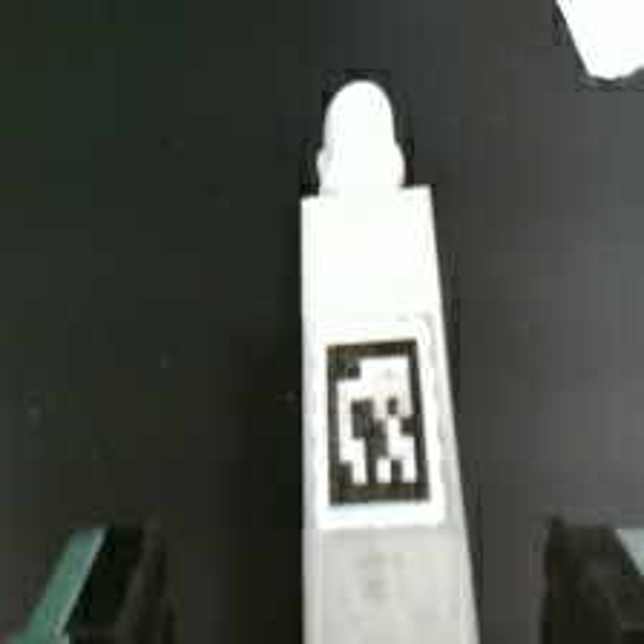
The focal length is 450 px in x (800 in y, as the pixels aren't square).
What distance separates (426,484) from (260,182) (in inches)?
3.39

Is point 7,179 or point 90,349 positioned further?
point 7,179

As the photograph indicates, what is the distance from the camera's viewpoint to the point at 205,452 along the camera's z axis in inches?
4.91

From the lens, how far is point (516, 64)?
6.21 inches

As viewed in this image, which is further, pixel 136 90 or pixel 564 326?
pixel 136 90

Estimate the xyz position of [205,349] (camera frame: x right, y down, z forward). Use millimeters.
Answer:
(-36, 5, 134)

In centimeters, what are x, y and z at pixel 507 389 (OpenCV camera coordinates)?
(5.0, 1.1, 12.5)

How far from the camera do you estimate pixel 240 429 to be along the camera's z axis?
0.414ft

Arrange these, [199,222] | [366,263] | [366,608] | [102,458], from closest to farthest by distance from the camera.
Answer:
[366,608] → [366,263] → [102,458] → [199,222]

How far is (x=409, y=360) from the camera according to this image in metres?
0.096

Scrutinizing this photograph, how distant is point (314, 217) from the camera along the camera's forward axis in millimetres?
108

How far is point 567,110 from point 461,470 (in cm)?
8.2

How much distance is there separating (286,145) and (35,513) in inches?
3.75

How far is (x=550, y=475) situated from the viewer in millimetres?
118

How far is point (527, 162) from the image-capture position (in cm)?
14.6

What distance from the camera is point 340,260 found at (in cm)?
10.4

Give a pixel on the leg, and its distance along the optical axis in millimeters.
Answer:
(369, 360), 97 millimeters

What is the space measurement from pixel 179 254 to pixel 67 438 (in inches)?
1.70
